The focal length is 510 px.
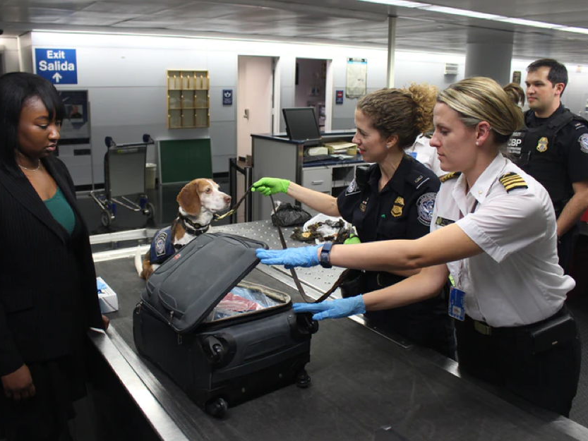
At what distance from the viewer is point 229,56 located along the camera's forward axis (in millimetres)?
10715

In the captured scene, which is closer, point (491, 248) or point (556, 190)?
point (491, 248)

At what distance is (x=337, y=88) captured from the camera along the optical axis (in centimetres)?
1272

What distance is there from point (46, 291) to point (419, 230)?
4.46ft

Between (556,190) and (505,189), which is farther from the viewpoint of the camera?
(556,190)

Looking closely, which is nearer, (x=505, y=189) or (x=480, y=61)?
(x=505, y=189)

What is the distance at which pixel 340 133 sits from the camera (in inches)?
246

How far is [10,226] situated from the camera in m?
1.62

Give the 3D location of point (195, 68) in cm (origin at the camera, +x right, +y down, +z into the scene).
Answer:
(-202, -312, 1041)

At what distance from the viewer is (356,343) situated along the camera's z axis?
1.99 meters

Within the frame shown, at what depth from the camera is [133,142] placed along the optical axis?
10.0 meters

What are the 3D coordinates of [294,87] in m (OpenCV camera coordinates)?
(0.01, -3.15, 12.11)

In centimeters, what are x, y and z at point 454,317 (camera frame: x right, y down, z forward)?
(54, 33, 175)

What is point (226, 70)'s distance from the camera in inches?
424

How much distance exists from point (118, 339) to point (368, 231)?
109 cm

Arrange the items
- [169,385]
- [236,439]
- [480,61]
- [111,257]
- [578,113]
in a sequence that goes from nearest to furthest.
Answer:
1. [236,439]
2. [169,385]
3. [111,257]
4. [480,61]
5. [578,113]

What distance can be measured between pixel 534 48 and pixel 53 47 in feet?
27.7

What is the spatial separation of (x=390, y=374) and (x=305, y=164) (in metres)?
3.92

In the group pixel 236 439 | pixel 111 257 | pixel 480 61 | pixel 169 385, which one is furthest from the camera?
pixel 480 61

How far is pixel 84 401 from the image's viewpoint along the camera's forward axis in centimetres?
236

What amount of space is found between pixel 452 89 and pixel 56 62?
9.09m

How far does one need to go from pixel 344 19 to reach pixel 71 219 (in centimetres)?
446

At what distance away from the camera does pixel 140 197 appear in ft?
26.3
